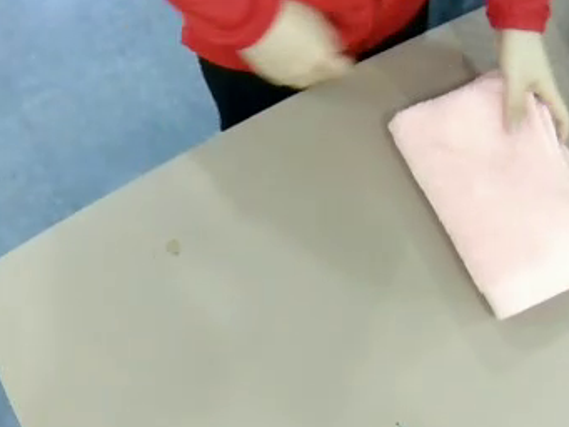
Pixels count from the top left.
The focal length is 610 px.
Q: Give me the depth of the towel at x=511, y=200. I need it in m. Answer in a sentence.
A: The camera sees the towel at x=511, y=200 at a depth of 0.66m.
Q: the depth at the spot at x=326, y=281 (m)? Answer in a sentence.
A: The spot at x=326, y=281 is at a depth of 0.69m.
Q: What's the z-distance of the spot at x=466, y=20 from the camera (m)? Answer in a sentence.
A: The camera depth at the spot at x=466, y=20 is 0.83m.
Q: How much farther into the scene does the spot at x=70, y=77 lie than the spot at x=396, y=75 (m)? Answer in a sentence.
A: Behind the spot at x=396, y=75, at a greater camera distance, sits the spot at x=70, y=77, by 1.00m.
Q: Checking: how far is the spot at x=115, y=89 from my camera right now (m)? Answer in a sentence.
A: Along the camera's viewing axis, the spot at x=115, y=89 is 1.77m out.
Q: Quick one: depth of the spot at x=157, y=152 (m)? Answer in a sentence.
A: Seen from the camera, the spot at x=157, y=152 lies at a depth of 1.69m.
